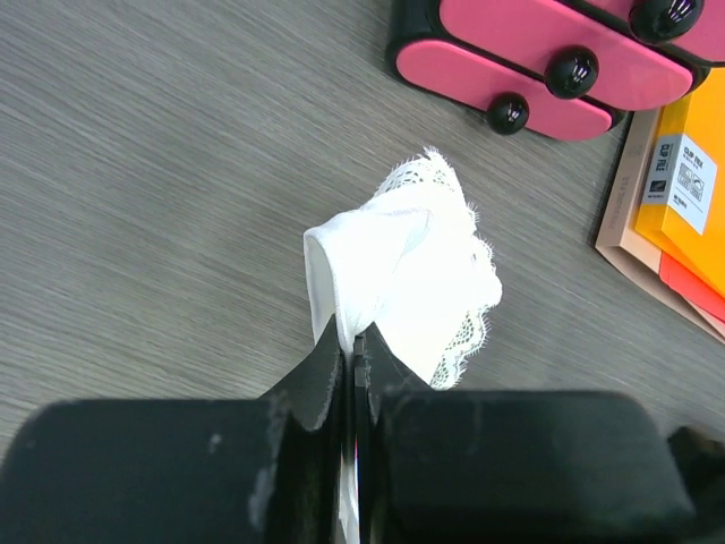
Prompt: How far off is the surface at [699, 109] from whoever took this picture? No need to be exact. Tell me briefly.
Response: Its depth is about 379 millimeters.

Prompt: Report the point-to-point distance between the surface at [374, 379] and the surface at [699, 109]. No need to be exact. Tell me briefly.
Response: Looks like 438 millimeters.

Prompt: Check: the surface at [60, 45] nearer than 100 millimeters to camera? True or false?
Response: false

Prompt: What is the distance between the camera and the surface at [100, 187]? No need to be exact. Tell me briefly.
Response: Depth: 254 millimeters.

Prompt: If I'm looking through this camera, how far away is the surface at [453, 294]? No need to be exact. Tell me briefly.
Response: 191 millimeters, roughly.

Prompt: Along the viewing direction, how far away is the surface at [409, 91]? No need to be exact. Tell me briefly.
Response: I'd estimate 335 millimeters.

Prompt: Tell me how far into the scene the surface at [374, 379] sits, measured from the camera. No need to be exact. Tell me briefly.
Response: Close to 92 millimeters.

Prompt: So how far away from us is the surface at [438, 299] in this picture? No need to be exact. Tell me briefly.
Response: It's roughly 186 millimeters from the lens.

